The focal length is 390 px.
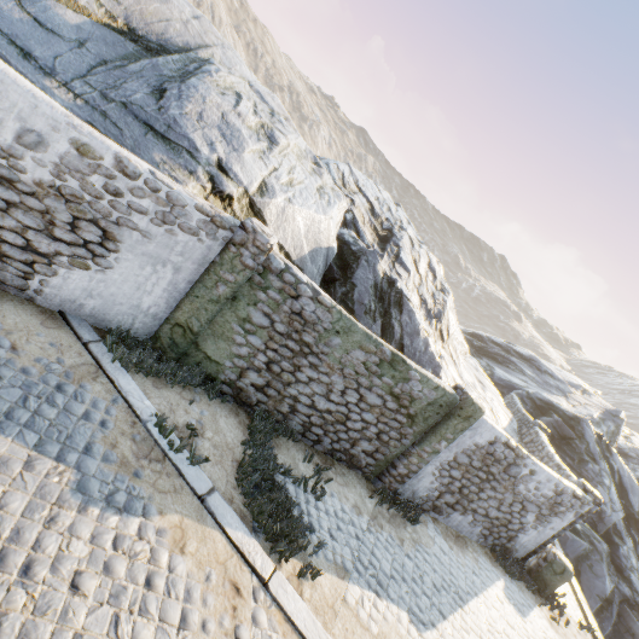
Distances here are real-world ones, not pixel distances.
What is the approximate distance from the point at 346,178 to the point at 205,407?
40.9 ft

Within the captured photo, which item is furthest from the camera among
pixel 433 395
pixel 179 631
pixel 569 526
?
pixel 569 526

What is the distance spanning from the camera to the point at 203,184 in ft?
23.1

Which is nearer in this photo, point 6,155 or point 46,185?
point 6,155

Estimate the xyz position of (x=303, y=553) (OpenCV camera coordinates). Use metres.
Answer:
(-0.27, 3.76, 6.54)

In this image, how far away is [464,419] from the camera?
9239 millimetres

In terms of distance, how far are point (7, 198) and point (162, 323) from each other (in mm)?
3047

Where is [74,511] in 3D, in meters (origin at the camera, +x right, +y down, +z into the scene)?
(-2.78, 2.15, 4.46)

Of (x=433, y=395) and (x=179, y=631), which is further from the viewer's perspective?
(x=433, y=395)

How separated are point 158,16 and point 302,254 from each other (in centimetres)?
721

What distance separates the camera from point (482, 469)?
10.3m

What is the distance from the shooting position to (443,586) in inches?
345

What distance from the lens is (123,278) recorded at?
653 centimetres

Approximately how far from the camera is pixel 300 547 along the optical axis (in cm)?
632

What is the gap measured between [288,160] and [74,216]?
223 inches

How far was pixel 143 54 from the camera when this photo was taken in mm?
8399

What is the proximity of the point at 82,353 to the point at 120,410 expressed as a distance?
1185 millimetres

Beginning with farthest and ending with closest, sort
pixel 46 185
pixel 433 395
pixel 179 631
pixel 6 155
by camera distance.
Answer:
pixel 433 395 → pixel 46 185 → pixel 6 155 → pixel 179 631

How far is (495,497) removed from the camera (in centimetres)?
1091

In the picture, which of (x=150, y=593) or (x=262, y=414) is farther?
(x=262, y=414)

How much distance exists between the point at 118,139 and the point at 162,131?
39.5 inches

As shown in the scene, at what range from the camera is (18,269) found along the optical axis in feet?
19.2

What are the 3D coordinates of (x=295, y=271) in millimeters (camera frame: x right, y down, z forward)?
(-461, -935, 7191)
